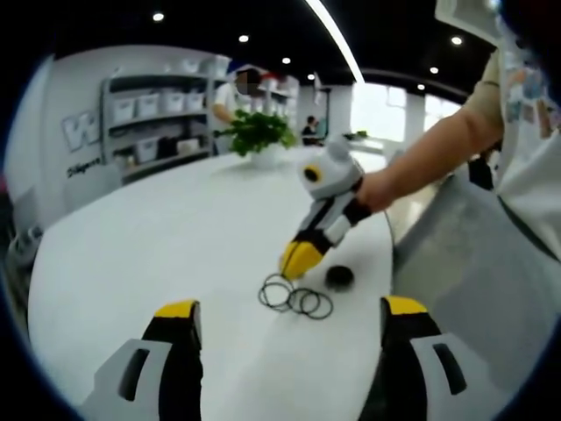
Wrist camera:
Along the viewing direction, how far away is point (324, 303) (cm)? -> Around 22.6cm.
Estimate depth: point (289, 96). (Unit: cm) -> About 366.8cm.
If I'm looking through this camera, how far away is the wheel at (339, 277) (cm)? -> Depth: 24.2cm.
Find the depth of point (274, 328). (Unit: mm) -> Its depth is about 192mm.
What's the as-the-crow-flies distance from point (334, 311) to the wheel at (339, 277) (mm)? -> Somewhere around 50mm.
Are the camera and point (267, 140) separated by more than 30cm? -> yes
